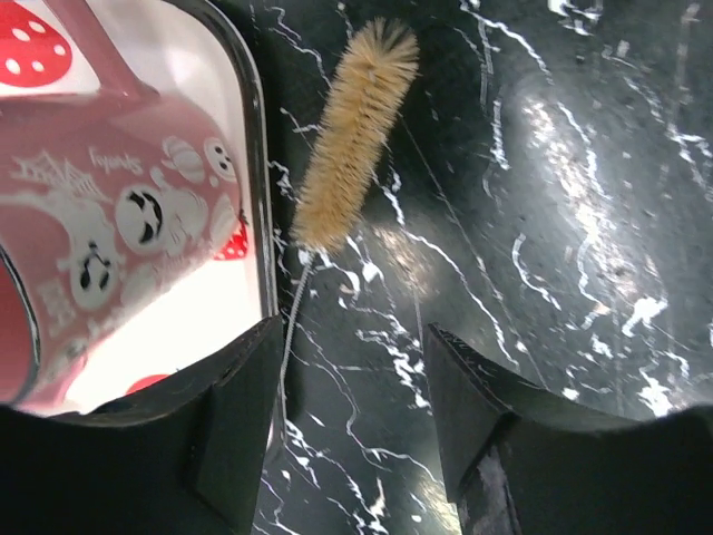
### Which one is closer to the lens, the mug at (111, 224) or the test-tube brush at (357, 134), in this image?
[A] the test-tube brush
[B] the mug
[B]

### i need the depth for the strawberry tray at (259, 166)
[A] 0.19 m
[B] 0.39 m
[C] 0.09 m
[A]

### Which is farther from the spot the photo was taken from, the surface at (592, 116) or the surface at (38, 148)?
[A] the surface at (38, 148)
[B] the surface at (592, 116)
[B]

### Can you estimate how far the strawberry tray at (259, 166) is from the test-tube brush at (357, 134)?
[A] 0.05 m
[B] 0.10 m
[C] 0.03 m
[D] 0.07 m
[A]

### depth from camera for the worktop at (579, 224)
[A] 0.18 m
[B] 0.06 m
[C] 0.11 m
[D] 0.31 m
[A]

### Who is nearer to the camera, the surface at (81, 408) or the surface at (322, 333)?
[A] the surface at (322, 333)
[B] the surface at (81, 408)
[A]

